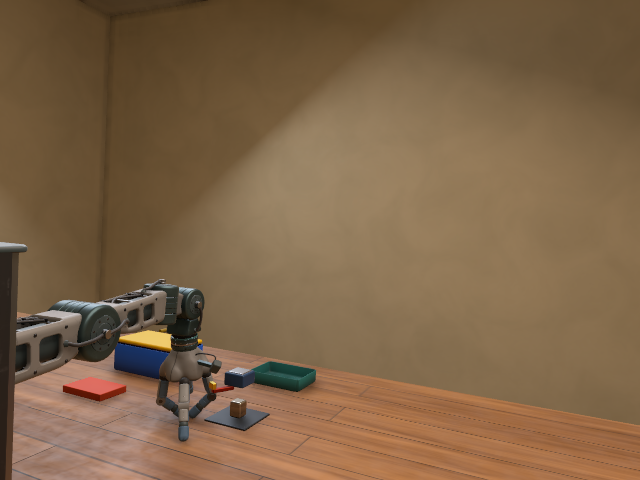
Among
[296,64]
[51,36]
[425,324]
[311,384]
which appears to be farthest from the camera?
[51,36]

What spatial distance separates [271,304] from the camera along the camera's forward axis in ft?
11.799

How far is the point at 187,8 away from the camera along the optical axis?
12.743 feet

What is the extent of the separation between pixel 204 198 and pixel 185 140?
0.489 metres

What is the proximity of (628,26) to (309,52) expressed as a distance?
189.0 centimetres

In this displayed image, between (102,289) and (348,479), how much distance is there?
3864 mm

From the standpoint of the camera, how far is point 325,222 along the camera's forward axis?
3.418m

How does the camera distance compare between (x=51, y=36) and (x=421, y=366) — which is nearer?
(x=421, y=366)

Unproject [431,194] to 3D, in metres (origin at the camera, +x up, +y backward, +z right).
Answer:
(0.282, -3.120, 0.692)

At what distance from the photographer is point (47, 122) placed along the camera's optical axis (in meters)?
3.753

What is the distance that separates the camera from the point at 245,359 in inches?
65.28

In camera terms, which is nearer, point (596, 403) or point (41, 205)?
point (596, 403)

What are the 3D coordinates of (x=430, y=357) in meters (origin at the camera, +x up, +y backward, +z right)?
(-0.731, -3.130, 0.688)

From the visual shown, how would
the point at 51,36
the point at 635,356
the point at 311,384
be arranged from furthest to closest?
the point at 51,36
the point at 635,356
the point at 311,384

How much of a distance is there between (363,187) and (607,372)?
5.765 feet

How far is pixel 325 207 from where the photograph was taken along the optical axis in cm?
341.7

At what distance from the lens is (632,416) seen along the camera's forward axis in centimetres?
268.8

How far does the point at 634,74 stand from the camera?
267.2 centimetres

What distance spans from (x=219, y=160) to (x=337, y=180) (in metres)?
0.975

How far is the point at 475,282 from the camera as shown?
3016 mm

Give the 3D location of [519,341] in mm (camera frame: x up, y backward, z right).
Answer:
(-588, -2917, 1157)

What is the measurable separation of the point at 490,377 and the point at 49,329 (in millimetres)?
2739

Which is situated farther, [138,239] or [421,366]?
[138,239]
